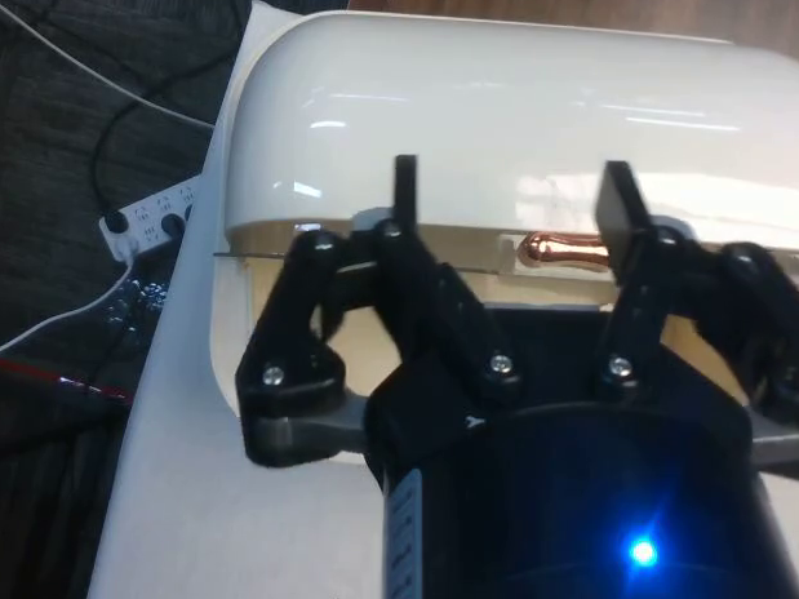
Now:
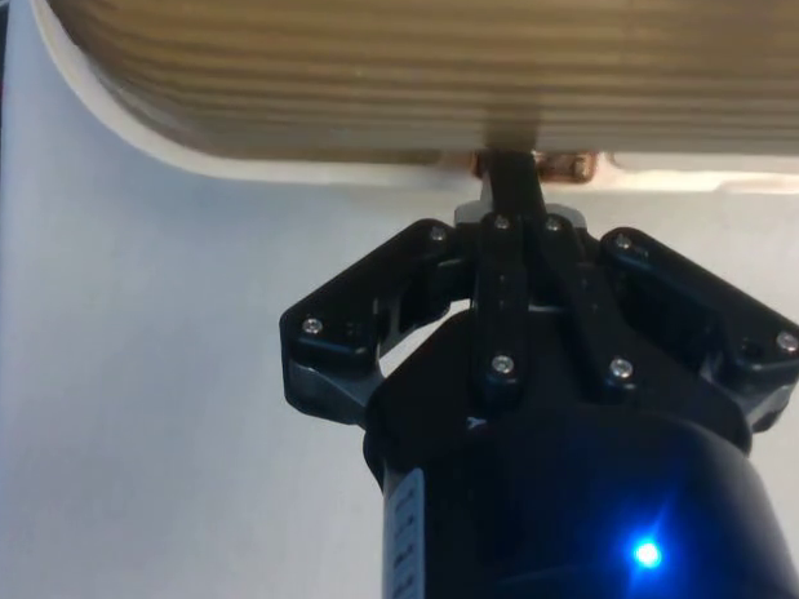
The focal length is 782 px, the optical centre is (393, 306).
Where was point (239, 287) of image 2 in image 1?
[289, 545]
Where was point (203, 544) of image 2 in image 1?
out of view
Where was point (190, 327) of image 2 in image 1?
[248, 577]
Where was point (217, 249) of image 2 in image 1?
[276, 514]
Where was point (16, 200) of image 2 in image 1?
[132, 473]
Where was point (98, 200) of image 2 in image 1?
[193, 475]
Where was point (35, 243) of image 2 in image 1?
[140, 506]
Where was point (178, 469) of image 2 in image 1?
out of view
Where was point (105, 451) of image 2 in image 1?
out of view
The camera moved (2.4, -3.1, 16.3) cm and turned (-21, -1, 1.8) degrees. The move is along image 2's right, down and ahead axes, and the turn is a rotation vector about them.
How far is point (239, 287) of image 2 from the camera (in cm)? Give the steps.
In image 1: (289, 545)
Lens distortion: small
With the camera's turn undone = (289, 545) rotated by (21, 1, -1.8) degrees = (310, 254)
Shift in x = 310 - 239 = 71 px
Pixels from centre = 310 - 393 = -83 px
Depth = (focal length · move right - pixels from centre · move ahead) / shift = (782 · 2.4 - (-83) · 16.3) / 71 = (1876.8 - (-1352.9)) / 71 = 3229.7 / 71 = 45.5 cm
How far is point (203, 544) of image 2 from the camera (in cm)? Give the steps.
In image 1: out of view, so can't triangulate
Depth by eye ≈ 50.3 cm
